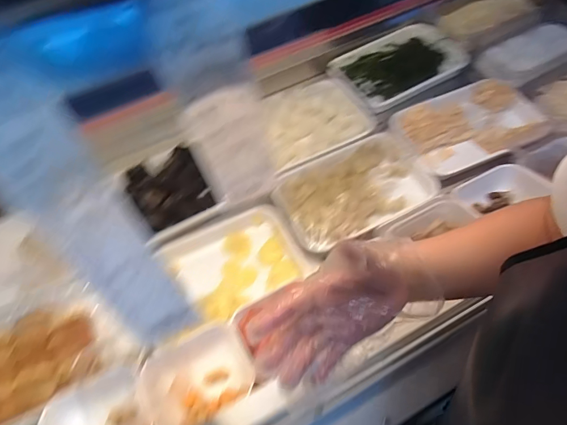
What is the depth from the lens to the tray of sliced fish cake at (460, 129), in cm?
90.0
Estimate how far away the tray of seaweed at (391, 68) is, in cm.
102.8
